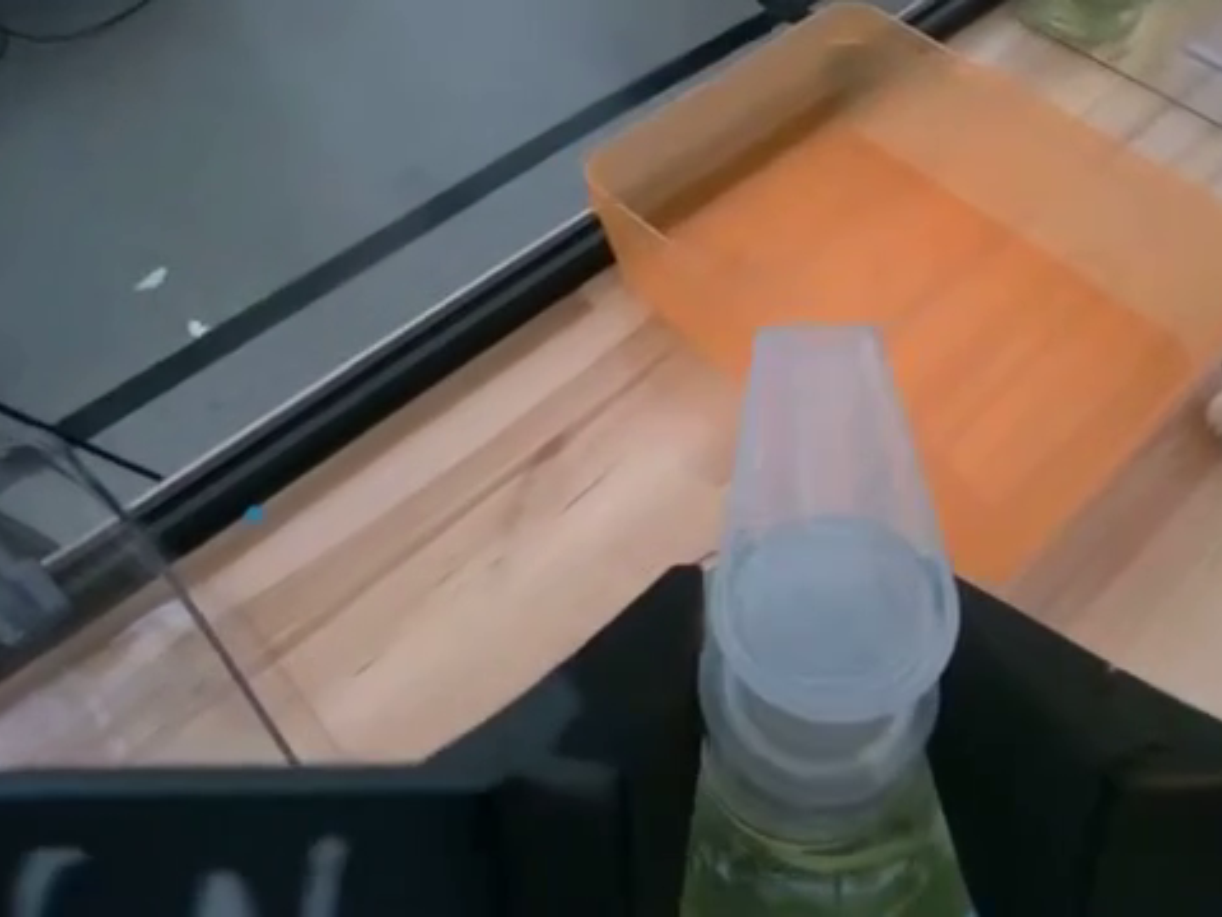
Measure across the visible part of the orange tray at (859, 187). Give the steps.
Real size ~ 26.2 cm
Edges: (726, 73), (1150, 432)
Size in the image = sqrt((1150 - 726)**2 + (432 - 73)**2) = 556 px
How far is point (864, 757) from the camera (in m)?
0.090
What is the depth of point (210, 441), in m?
1.358
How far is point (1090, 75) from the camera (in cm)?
49.1
